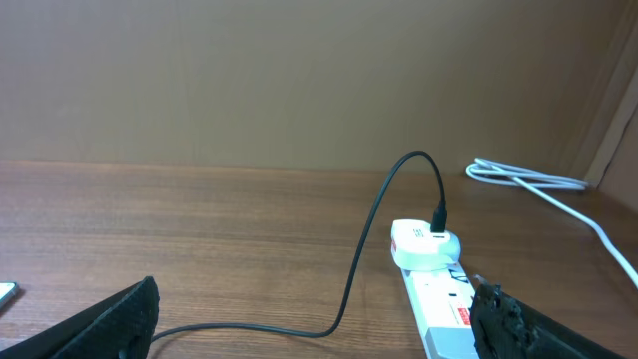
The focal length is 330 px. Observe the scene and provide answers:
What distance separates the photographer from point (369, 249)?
41.9cm

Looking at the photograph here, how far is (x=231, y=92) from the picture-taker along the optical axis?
1.905ft

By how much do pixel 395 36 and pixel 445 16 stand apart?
0.085m

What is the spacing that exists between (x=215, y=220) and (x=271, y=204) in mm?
90

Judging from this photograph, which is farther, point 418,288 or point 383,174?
point 383,174

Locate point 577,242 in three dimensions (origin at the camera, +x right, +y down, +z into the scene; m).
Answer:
(0.362, 0.088, 0.453)

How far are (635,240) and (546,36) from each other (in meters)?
0.347

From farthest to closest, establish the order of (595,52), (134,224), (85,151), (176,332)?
(85,151) → (595,52) → (134,224) → (176,332)

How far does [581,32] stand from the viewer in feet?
1.789

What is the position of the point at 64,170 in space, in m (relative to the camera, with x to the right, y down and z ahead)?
(-0.473, -0.017, 0.592)

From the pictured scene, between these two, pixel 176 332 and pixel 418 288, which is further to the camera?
pixel 418 288

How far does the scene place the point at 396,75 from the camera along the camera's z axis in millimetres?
572

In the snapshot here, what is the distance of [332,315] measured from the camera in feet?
1.052

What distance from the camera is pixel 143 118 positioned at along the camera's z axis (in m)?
0.598

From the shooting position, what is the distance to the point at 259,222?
464mm

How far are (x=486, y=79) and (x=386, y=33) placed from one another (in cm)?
20.0

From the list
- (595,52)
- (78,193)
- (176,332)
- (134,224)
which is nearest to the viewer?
(176,332)

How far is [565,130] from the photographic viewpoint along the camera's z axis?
62.0cm

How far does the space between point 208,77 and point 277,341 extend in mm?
456

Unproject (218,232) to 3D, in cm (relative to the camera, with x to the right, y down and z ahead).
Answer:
(-13.6, 7.2, 43.9)

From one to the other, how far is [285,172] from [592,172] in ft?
1.996

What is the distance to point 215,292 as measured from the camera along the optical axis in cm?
34.1
